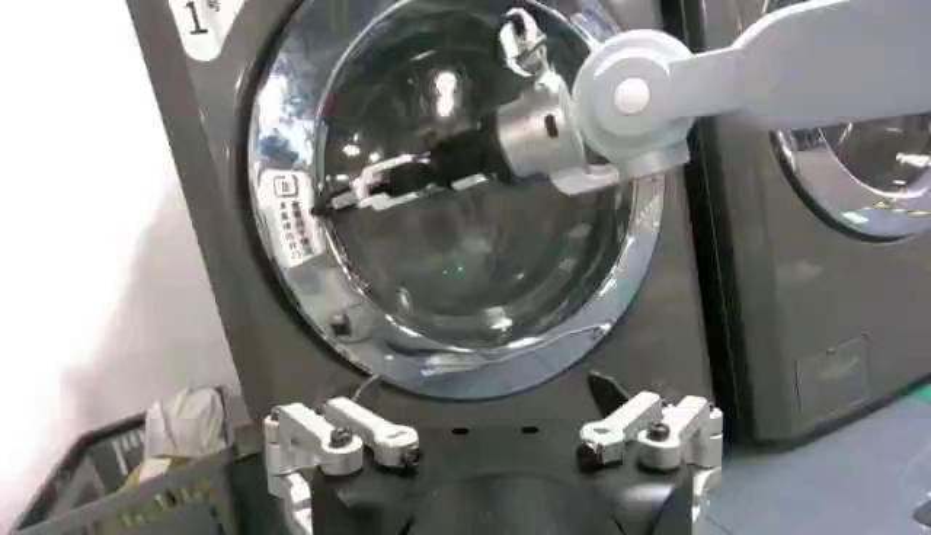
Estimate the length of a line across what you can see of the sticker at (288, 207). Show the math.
Real size: about 10.3 cm
Edge pixels: (280, 170), (301, 263)
Size in pixels = sqrt((301 - 280)^2 + (263 - 170)^2) = 95 px
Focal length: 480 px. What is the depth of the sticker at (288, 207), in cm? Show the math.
Depth = focal length * real size / size in pixels = 480 * 10.3 / 95 = 52.0 cm
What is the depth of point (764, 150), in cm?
76.3
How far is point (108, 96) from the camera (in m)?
1.175
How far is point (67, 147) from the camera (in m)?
1.156
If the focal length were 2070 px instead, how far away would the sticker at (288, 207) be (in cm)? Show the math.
Depth = focal length * real size / size in pixels = 2070 * 10.3 / 95 = 224.4 cm
